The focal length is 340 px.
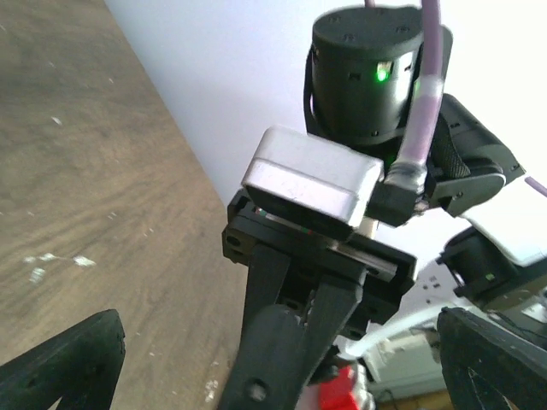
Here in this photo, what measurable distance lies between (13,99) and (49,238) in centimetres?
14.7

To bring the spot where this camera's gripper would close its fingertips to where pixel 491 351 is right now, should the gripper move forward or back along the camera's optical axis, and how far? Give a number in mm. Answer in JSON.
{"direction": "back", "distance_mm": 24}

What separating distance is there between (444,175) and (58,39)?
1.607 ft

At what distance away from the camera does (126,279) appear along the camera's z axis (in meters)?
0.363

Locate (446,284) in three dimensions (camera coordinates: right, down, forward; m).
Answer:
(0.214, 0.097, 0.420)

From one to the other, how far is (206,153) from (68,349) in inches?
26.98

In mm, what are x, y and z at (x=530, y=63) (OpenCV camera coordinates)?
(468, -267, 612)

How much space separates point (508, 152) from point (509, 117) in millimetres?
535

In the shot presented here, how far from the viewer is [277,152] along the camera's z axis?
0.362 ft

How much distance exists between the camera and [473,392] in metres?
0.081

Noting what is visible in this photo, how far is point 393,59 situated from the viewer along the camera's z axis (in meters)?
0.160

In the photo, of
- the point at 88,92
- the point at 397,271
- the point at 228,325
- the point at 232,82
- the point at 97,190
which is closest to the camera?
the point at 397,271

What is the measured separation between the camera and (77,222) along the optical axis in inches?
13.12

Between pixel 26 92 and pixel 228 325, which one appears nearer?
pixel 26 92

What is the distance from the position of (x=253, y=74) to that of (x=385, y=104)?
1.812 ft

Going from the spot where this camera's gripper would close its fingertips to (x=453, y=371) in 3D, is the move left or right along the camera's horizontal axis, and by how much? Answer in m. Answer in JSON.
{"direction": "right", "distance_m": 0.045}

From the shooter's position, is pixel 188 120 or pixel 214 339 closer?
pixel 214 339

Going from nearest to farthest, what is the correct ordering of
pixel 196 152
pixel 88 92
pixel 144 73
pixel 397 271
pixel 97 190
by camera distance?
pixel 397 271, pixel 97 190, pixel 88 92, pixel 144 73, pixel 196 152

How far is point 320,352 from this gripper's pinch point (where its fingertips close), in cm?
5.2

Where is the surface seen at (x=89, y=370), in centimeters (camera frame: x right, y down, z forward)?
(-4.4, 3.8, 7.8)

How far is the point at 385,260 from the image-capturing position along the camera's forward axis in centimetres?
16.3

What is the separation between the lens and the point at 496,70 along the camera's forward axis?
0.619 metres

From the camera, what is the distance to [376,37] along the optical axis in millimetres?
162

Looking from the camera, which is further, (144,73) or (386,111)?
(144,73)

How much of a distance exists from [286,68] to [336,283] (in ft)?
1.991

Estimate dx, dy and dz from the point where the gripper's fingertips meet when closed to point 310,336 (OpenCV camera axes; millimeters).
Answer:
(14, 19, 46)

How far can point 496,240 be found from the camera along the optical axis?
33.6 centimetres
